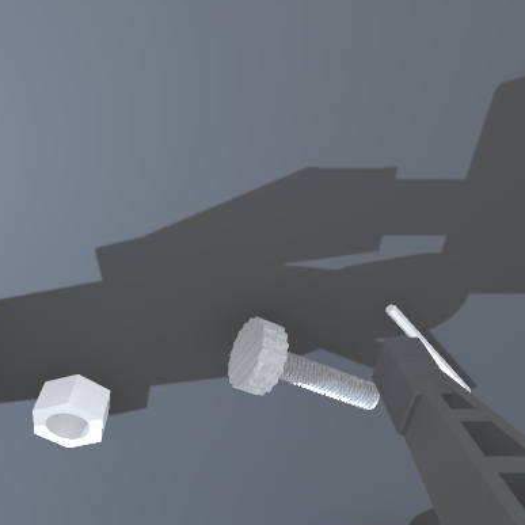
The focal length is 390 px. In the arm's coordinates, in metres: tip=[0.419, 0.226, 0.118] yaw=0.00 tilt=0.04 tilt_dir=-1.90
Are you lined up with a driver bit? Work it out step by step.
Driver bit: at (415, 333)
Where the gripper would land: (180, 289)
Error right in the image ≈ 0.080 m
Error up in the image ≈ -0.016 m
Image right, in the arm's axes = (cos(yaw), sin(yaw)) = (cos(0.00), sin(0.00)) = (1.000, 0.000)
Image up, in the arm's axes = (-sin(yaw), cos(yaw)) = (0.000, 1.000)
Move = error right × image right + error up × image up = 0.080 × (1.000, 0.000) + (-0.016) × (0.000, 1.000) = (0.080, -0.016) m
Goal = tip + move = (0.419, 0.226) + (0.080, -0.016) = (0.499, 0.210) m
Distance to move = √(0.080² + (-0.016)²) = 0.082 m
Lined up (within 0.02 m)? 0.082 ≥ 0.02, so no
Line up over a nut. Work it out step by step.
Nut: at (71, 400)
Where the gripper would land: (180, 289)
Error right in the image ≈ -0.041 m
Error up in the image ≈ -0.041 m
Image right, in the arm's axes = (cos(yaw), sin(yaw)) = (cos(0.00), sin(0.00)) = (1.000, 0.000)
Image up, in the arm's axes = (-sin(yaw), cos(yaw)) = (0.000, 1.000)
Move = error right × image right + error up × image up = -0.041 × (1.000, 0.000) + (-0.041) × (0.000, 1.000) = (-0.041, -0.041) m
Goal = tip + move = (0.419, 0.226) + (-0.041, -0.041) = (0.378, 0.185) m
Distance to move = √((-0.041)² + (-0.041)²) = 0.058 m
Lined up already (within 0.02 m)? 0.058 ≥ 0.02, so no
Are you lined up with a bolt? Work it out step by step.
Bolt: at (269, 357)
Where the gripper would land: (180, 289)
Error right in the image ≈ 0.028 m
Error up in the image ≈ -0.010 m
Image right, in the arm's axes = (cos(yaw), sin(yaw)) = (cos(0.00), sin(0.00)) = (1.000, 0.000)
Image up, in the arm's axes = (-sin(yaw), cos(yaw)) = (0.000, 1.000)
Move = error right × image right + error up × image up = 0.028 × (1.000, 0.000) + (-0.010) × (0.000, 1.000) = (0.028, -0.010) m
Goal = tip + move = (0.419, 0.226) + (0.028, -0.010) = (0.447, 0.216) m
Distance to move = √(0.028² + (-0.010)²) = 0.030 m
Lined up (within 0.02 m)? 0.030 ≥ 0.02, so no
